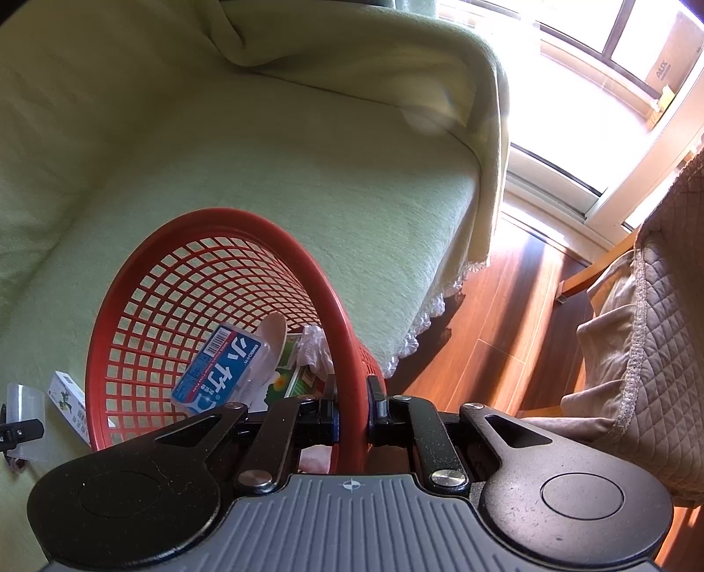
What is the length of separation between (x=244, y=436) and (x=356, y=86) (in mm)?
477

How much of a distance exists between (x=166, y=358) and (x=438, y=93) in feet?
1.395

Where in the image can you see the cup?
(24,405)

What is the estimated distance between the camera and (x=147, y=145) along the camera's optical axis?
0.367 meters

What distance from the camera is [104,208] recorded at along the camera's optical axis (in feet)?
1.093

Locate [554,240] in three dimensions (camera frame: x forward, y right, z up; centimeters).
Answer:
(84.6, 67.7, 25.1)

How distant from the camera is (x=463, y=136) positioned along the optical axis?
36.0cm

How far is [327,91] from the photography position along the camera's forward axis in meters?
0.391

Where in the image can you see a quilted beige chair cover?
[647, 352]

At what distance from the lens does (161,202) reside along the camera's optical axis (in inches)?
12.95

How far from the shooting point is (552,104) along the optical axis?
64.7 cm

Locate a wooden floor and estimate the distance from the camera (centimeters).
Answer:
(506,317), 76.4 centimeters

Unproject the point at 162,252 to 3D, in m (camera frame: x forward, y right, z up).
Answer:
(0.137, -0.087, 0.032)

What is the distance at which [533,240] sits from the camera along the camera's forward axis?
84.4 centimetres

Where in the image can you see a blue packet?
(216, 370)

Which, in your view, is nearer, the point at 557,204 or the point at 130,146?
the point at 130,146

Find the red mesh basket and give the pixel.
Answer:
(211, 282)

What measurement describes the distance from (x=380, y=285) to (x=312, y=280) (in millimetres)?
196

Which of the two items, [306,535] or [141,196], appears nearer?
[306,535]

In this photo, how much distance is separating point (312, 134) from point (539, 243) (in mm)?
803

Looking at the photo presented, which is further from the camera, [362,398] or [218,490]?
[362,398]

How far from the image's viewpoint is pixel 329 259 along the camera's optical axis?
11.86 inches
